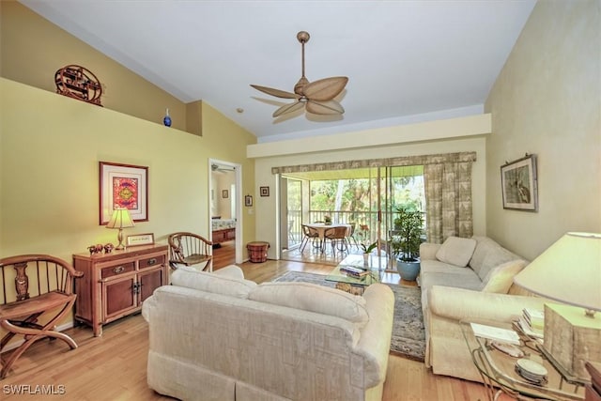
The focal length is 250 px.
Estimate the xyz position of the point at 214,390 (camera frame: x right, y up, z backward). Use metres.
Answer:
(-0.52, -1.15, -1.49)

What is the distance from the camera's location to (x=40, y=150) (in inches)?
98.3

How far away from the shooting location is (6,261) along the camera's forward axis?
85.9 inches

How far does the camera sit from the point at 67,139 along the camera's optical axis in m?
2.70

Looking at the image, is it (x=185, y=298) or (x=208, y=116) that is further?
(x=208, y=116)

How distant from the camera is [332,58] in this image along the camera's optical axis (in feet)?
10.2

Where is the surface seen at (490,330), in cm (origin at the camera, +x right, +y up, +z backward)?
(115, -78, -149)

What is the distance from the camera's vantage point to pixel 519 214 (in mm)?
2689

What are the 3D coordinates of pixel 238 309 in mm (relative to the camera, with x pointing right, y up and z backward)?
(-365, -637, -1441)

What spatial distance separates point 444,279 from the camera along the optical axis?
2.77 metres

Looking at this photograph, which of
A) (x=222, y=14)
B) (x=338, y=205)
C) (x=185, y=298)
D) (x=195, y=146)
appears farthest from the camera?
(x=338, y=205)

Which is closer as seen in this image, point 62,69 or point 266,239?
point 62,69

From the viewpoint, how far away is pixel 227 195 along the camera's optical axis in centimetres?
913

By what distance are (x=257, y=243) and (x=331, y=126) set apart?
296 centimetres

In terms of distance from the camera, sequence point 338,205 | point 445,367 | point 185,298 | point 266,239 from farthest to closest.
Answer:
point 338,205, point 266,239, point 445,367, point 185,298

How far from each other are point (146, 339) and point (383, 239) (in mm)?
4018

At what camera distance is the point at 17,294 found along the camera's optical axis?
228 cm

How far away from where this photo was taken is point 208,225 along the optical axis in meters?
4.55

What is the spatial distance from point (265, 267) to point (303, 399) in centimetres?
386

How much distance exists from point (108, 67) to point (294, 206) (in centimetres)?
505

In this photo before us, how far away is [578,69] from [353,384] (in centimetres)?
244

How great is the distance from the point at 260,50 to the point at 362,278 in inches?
121
